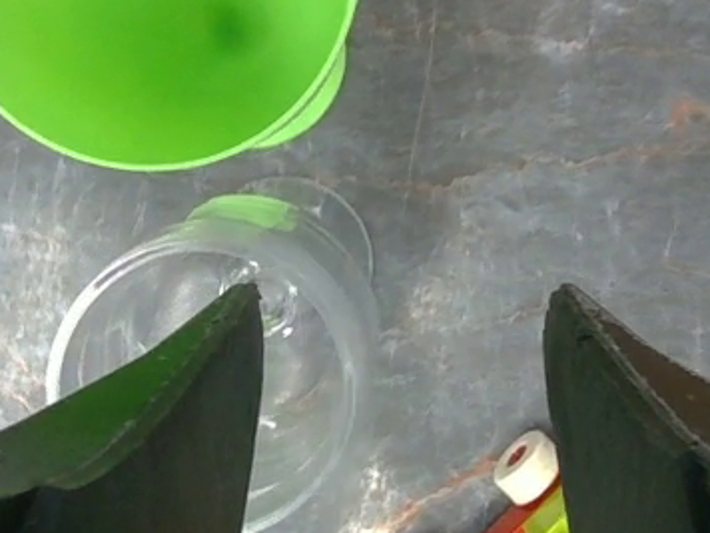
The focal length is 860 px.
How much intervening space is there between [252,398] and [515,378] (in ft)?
0.74

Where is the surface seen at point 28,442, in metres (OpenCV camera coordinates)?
(-0.031, 0.017, 0.086)

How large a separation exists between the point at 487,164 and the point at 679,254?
0.09 metres

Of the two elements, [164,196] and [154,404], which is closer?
[154,404]

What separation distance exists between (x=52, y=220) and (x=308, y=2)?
0.565 ft

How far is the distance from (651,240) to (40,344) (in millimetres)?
245

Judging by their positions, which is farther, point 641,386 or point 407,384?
point 407,384

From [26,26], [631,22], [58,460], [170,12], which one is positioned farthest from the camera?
[631,22]

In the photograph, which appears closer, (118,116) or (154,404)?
(154,404)

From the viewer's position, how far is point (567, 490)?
0.433ft

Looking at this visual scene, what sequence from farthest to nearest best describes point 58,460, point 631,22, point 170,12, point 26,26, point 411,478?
point 411,478
point 631,22
point 170,12
point 26,26
point 58,460

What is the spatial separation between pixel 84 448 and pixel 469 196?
0.27 meters

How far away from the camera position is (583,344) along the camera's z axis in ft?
0.38

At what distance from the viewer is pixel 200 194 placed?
1.112 feet

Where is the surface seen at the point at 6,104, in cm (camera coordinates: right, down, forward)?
(-6.8, -3.2, 17.3)

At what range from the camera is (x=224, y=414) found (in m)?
0.12

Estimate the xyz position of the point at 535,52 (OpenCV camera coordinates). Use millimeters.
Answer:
(71, -84, 330)

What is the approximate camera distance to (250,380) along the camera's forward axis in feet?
0.45

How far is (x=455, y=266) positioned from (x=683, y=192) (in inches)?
3.80

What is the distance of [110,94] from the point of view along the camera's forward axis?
20.1 centimetres

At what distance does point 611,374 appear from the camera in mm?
101

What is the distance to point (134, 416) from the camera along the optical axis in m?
0.09

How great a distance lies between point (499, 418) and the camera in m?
0.35
